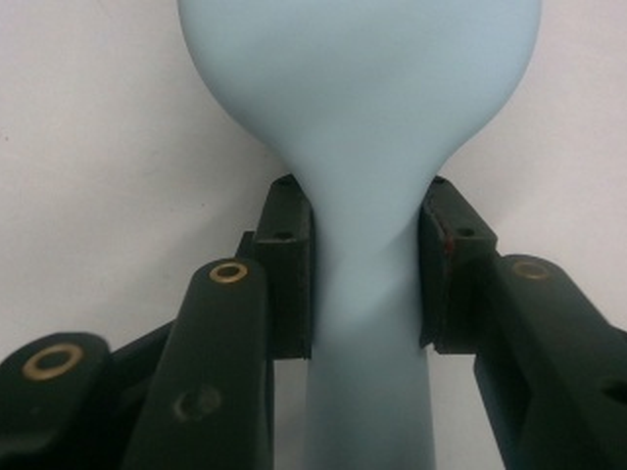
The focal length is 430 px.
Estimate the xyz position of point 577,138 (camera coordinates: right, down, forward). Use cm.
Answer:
(8.3, -3.1, 13.0)

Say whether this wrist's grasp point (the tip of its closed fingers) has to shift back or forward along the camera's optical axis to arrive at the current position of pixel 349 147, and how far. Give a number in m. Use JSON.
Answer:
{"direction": "back", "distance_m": 0.023}

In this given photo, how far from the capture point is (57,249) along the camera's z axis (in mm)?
121

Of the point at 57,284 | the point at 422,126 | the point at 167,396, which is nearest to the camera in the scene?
the point at 167,396

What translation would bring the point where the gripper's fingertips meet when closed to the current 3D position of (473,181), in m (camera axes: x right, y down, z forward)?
(0.038, -0.012, 0.019)

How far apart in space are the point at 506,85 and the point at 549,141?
2.42 inches

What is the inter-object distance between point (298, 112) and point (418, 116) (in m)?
0.023

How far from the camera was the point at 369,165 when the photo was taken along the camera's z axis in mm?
85

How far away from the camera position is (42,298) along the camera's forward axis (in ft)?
0.388

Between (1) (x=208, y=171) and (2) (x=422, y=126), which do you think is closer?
(2) (x=422, y=126)

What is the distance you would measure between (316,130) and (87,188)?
0.251 feet

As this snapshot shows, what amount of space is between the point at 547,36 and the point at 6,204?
17.3 centimetres

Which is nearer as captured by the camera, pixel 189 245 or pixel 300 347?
pixel 300 347

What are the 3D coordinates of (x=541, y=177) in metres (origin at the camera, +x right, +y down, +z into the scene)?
(0.070, -0.018, 0.127)

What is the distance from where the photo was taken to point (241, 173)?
12.5cm

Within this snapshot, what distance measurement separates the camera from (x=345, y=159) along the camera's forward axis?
0.086m

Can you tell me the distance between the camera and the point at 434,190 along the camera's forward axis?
99 mm

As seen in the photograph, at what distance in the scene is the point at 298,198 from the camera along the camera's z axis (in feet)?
0.315

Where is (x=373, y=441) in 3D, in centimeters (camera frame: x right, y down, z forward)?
(1.2, 4.1, 8.4)

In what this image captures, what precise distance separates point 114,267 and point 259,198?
4.4cm

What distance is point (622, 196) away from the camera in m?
0.126

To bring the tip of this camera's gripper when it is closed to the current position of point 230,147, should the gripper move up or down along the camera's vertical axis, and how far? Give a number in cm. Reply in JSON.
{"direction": "up", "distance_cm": 2.1}

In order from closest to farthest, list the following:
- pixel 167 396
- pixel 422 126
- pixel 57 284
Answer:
1. pixel 167 396
2. pixel 422 126
3. pixel 57 284

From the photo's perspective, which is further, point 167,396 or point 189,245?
point 189,245

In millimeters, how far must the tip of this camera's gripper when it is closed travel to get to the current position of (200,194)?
46

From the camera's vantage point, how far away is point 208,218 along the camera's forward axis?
123 millimetres

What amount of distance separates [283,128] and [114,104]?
0.071 metres
